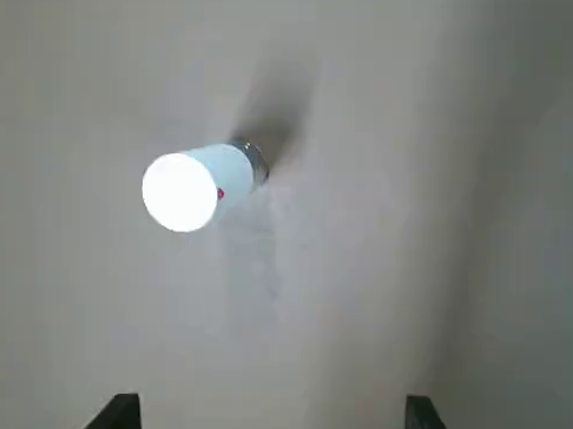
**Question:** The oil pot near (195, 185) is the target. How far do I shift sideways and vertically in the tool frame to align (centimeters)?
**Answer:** 7.5 cm to the left, then 7.8 cm up

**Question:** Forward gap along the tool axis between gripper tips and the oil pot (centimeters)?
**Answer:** around 19.9 cm

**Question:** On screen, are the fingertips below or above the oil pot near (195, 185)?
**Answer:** below

